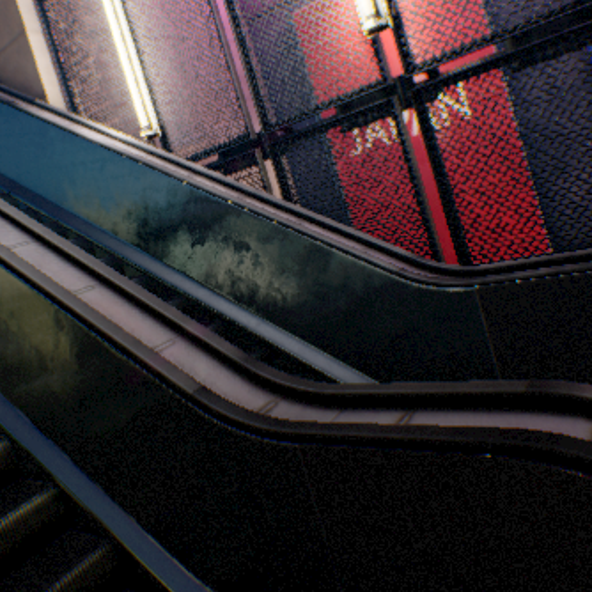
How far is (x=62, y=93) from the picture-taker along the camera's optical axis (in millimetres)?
5913

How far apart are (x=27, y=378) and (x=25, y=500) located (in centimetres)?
60

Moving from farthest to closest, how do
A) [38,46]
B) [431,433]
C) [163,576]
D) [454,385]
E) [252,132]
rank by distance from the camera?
[38,46] > [252,132] > [163,576] > [454,385] > [431,433]

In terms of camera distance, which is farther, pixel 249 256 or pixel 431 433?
pixel 249 256

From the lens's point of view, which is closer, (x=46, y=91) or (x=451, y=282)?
(x=451, y=282)

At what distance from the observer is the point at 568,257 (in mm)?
3502

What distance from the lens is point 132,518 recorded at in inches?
104

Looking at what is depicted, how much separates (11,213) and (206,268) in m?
1.80

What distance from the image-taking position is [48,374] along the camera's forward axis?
2.69 meters

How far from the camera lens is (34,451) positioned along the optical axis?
2.88 meters

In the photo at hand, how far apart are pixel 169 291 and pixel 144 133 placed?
160cm

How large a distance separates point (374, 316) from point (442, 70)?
16.5 feet

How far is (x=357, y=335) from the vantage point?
4.05 m

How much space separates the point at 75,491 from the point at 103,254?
9.63 ft

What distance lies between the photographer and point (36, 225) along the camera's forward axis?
298cm

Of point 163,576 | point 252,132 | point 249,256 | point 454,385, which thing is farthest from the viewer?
point 252,132

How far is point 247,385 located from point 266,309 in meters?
2.01

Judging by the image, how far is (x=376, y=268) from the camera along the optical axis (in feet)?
12.5

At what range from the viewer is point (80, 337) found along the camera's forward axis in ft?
8.04

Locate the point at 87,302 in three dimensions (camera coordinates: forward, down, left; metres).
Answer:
(2.61, 0.02, 1.00)

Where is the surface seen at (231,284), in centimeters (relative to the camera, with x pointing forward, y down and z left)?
(450, -11, 54)

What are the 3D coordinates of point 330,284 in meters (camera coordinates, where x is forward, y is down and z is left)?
(4.02, -0.10, -0.21)
